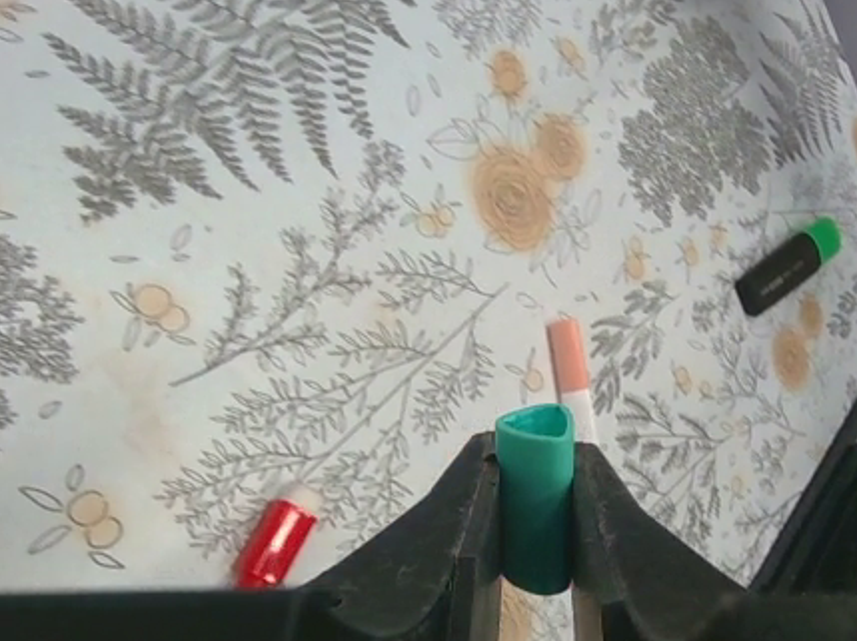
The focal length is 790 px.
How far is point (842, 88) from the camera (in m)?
0.562
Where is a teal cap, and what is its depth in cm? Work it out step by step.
Location: (534, 436)
Edges: (535, 406), (535, 594)
Span in the image = 594 − 406 = 188 px
Real span ≈ 3.1 cm
Depth = focal length × real span ÷ span in the image = 790 × 3.1 ÷ 188 = 13.0 cm
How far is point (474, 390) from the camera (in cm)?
30.4
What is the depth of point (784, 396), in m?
0.456
